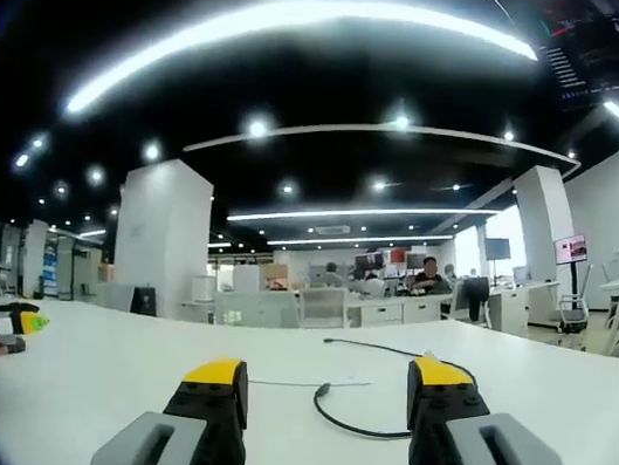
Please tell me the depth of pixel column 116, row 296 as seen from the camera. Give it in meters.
1.30m
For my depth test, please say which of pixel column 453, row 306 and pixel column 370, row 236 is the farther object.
pixel column 370, row 236
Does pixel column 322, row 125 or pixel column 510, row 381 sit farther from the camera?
pixel column 322, row 125
